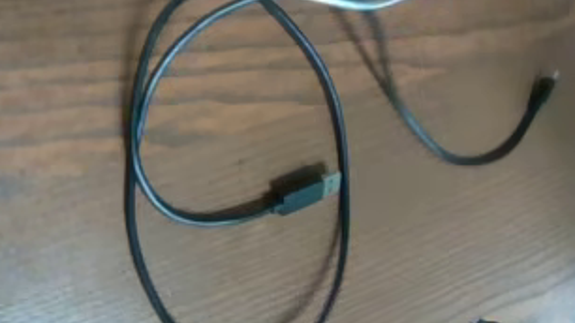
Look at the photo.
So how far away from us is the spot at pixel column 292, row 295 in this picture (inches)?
~13.4 in
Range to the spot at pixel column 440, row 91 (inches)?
~16.0 in
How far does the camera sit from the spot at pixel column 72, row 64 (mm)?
~279 mm
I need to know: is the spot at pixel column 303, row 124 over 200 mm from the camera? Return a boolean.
true
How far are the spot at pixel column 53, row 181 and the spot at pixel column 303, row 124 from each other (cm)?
~14.2 cm
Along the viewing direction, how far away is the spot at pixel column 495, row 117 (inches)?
~17.0 in
